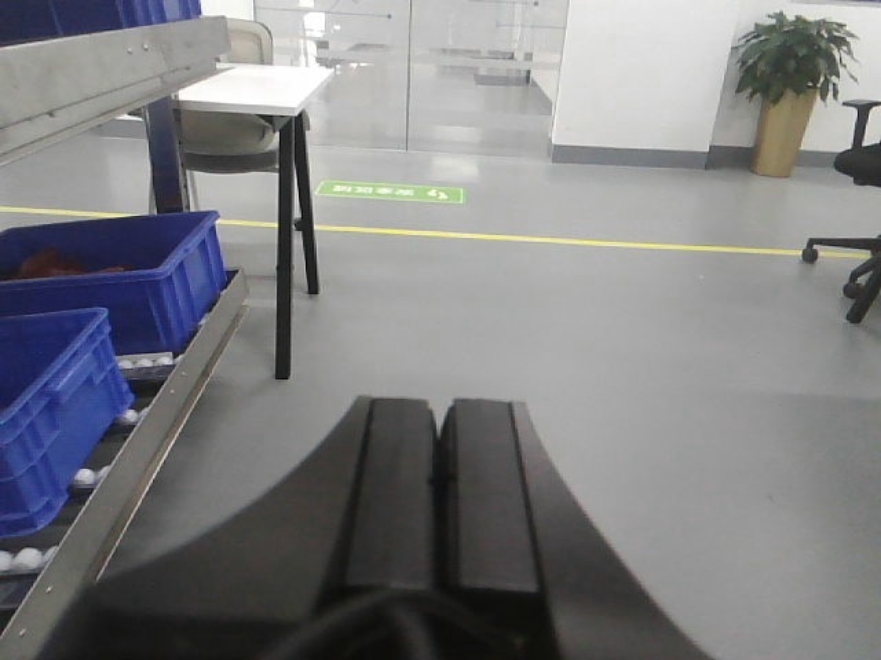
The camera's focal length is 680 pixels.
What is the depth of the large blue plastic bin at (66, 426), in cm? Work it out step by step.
True size ≈ 26.9 cm
Endpoints: (66, 311), (66, 498)
Size in pixels = 498 - 311 = 187 px
Distance = focal length · true size / size in pixels = 680 · 26.9 / 187 = 97.8 cm
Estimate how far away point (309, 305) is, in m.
2.305
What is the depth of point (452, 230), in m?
3.099
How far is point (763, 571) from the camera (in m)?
1.325
